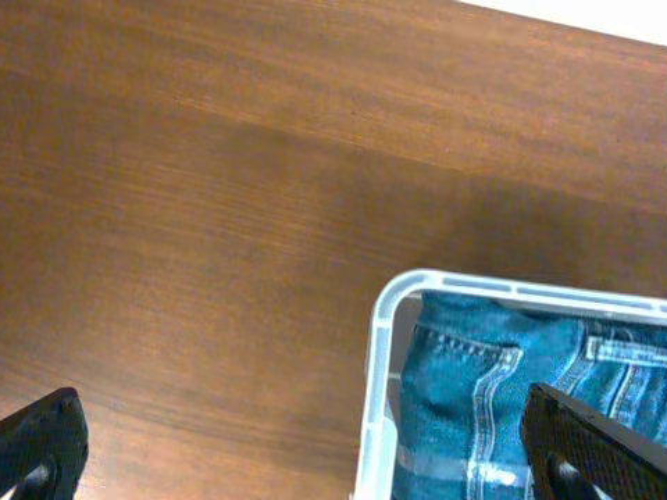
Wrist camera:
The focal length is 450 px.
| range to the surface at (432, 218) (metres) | 0.40 |
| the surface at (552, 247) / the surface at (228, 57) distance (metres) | 0.33 |
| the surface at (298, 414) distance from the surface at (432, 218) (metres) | 0.20 |
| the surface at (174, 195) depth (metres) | 0.38 |
